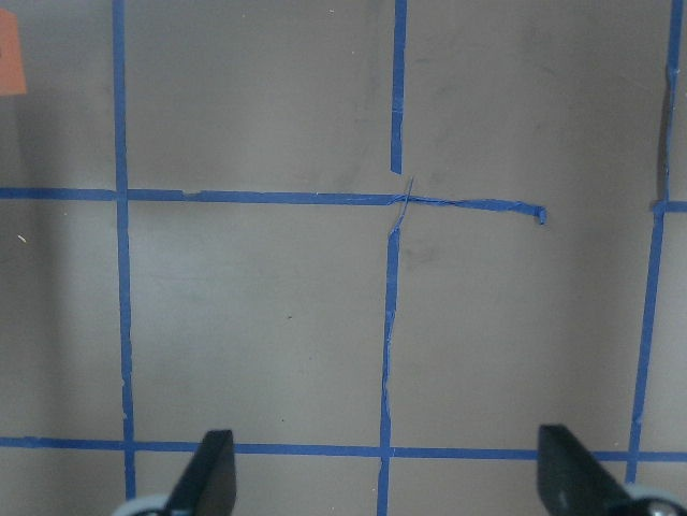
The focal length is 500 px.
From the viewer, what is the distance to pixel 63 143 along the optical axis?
0.441 meters

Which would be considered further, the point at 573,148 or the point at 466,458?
the point at 466,458

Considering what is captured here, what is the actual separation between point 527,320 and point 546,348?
3.3cm

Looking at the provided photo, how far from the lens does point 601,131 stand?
0.438 meters

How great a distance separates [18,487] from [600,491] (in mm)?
556

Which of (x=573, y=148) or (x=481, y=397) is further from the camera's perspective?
(x=481, y=397)

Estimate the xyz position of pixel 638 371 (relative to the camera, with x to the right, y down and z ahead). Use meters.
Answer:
(0.275, 0.104, 0.466)

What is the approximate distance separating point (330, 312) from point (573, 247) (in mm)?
229

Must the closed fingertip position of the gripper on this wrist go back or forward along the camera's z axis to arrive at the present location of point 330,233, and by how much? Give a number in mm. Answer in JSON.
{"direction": "forward", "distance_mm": 290}

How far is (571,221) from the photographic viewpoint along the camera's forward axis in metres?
0.448

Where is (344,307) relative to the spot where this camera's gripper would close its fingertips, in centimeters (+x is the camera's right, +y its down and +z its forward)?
(-1.3, -1.4, 29.9)

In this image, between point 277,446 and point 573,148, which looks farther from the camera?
point 277,446

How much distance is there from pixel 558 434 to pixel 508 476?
1.289 ft

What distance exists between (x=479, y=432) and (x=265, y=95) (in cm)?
36.8

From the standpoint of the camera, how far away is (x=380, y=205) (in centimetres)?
44.7

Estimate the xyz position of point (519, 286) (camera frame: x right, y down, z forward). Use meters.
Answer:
(0.160, 0.024, 0.456)

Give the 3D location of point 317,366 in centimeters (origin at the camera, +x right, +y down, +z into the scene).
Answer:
(-2.6, 9.9, 46.7)

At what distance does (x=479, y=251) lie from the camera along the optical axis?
0.452m

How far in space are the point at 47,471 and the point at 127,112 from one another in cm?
35.1

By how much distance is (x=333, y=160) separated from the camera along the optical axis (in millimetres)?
442

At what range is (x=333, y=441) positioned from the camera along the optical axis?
1.563 feet

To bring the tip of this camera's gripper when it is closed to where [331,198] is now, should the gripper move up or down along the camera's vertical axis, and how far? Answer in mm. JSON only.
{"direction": "up", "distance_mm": 113}

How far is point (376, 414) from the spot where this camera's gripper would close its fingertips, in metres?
0.325

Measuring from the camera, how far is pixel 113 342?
0.464m

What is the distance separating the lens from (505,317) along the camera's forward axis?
1.509ft
